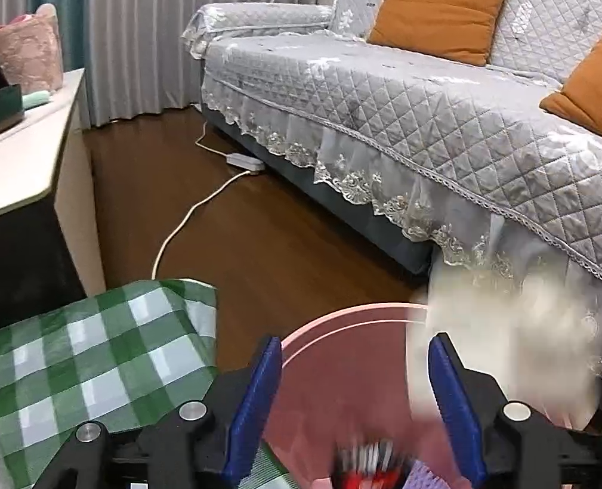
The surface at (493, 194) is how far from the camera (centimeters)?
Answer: The depth is 47.4 centimeters.
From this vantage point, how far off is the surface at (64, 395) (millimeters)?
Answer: About 197 millimeters from the camera.
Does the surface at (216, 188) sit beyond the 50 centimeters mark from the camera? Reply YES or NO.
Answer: YES.
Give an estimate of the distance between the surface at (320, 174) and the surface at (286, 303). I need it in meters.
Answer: roughly 0.290 meters
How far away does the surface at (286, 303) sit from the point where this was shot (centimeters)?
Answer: It's 72.2 centimeters away.
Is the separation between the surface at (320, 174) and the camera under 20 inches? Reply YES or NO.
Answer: NO.
